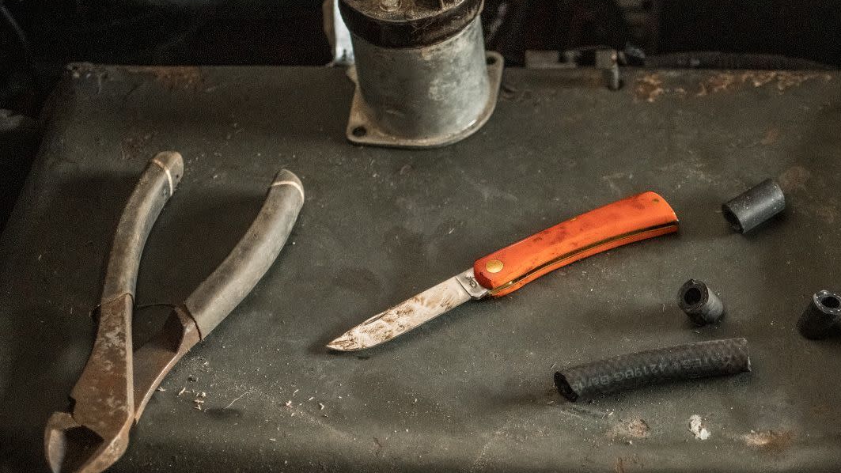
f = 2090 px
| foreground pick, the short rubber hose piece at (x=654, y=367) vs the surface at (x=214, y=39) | The short rubber hose piece at (x=654, y=367). |
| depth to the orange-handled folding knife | 1.000 meters. |
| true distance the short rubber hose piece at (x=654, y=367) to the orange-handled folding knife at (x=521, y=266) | 0.089 meters. |
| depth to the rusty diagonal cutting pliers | 0.974 meters. |
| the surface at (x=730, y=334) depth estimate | 0.981 meters. |
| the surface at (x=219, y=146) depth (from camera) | 1.077 meters. |
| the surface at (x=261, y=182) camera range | 1.060 meters. |
